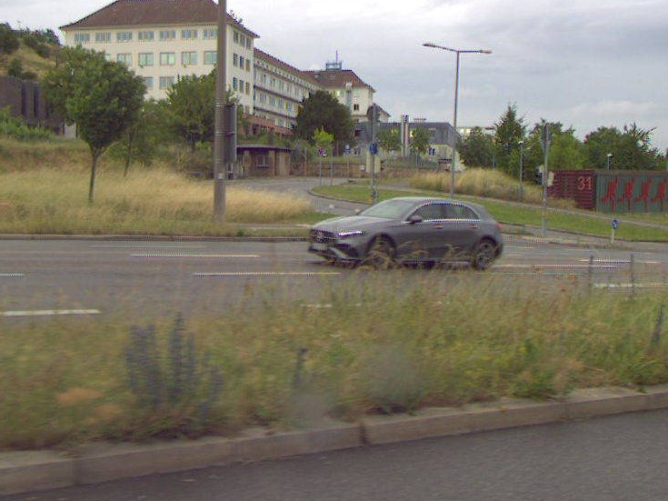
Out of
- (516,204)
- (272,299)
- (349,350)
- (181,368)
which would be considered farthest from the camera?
(516,204)

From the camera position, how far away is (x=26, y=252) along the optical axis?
16380 millimetres

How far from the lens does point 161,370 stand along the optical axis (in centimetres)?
534

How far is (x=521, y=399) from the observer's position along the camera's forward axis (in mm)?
7170

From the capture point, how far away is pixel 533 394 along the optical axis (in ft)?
23.7

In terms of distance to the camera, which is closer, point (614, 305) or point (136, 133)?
point (614, 305)

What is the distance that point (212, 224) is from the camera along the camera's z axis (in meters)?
26.8

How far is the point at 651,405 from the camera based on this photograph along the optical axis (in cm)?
789

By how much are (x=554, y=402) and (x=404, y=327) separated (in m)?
1.38

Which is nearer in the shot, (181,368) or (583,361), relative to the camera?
(181,368)

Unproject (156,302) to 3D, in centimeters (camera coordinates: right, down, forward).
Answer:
(-160, 45, 791)

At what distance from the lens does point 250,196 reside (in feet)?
126

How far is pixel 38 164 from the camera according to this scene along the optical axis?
166 ft

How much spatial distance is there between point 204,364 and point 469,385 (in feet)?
6.98

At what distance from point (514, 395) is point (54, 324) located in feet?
13.0

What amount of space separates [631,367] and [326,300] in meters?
3.18

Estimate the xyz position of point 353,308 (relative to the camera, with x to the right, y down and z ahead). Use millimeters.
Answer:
(160, 543, 8796)

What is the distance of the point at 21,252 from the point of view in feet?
53.5

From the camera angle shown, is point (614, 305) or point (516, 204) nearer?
point (614, 305)

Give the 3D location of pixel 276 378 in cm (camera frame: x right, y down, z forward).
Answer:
(-42, 86, 627)

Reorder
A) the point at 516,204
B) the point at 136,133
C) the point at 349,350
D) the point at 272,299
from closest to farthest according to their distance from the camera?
the point at 349,350
the point at 272,299
the point at 136,133
the point at 516,204

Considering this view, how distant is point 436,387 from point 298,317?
2.17 metres

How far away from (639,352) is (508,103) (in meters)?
75.4
